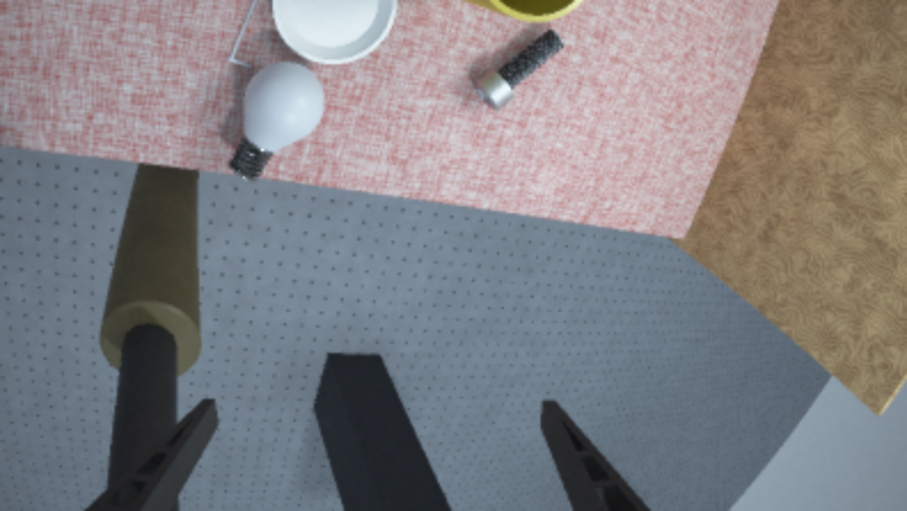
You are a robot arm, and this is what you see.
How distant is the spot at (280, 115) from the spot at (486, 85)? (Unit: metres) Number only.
0.163
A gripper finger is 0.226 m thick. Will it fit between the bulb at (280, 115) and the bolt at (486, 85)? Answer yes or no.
No.
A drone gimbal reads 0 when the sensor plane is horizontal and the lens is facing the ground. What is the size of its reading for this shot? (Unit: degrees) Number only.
40
